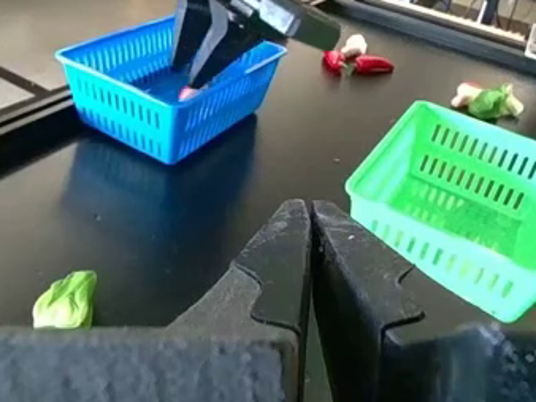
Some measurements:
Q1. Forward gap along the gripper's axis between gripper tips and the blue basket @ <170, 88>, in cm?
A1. 33.3

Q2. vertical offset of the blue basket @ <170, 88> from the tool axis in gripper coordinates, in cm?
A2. 5.5 down

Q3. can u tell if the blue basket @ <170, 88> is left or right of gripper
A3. left

